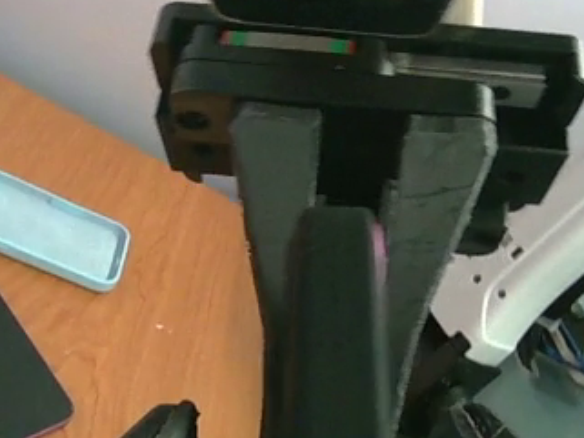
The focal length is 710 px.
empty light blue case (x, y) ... column 22, row 220
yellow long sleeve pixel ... Yellow long sleeve not found.
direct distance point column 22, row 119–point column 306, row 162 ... 22.1 inches.
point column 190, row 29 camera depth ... 6.5 inches.
